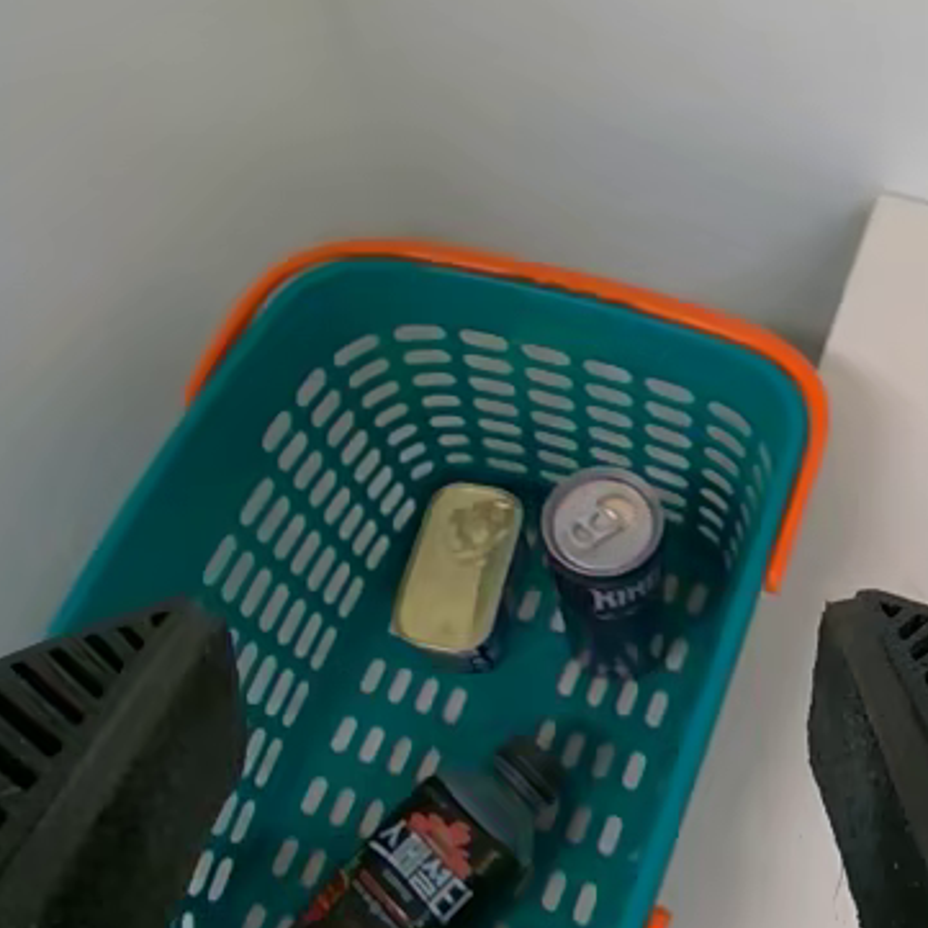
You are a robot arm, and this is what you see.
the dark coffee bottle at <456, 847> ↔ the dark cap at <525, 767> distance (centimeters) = 5
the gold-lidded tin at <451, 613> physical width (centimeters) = 6
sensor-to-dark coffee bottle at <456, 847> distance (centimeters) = 48
